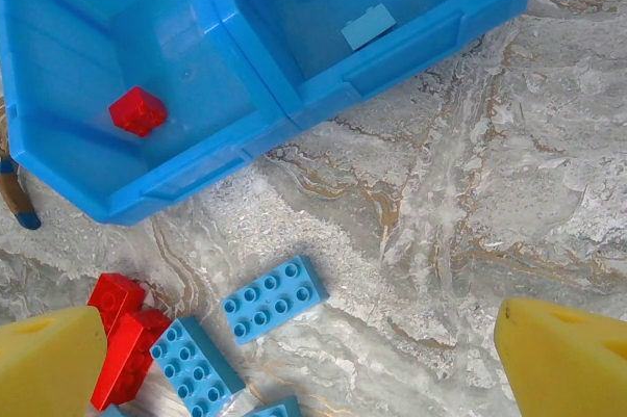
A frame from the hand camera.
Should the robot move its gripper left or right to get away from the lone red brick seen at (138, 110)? right
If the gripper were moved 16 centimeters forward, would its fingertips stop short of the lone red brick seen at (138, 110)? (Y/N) Y
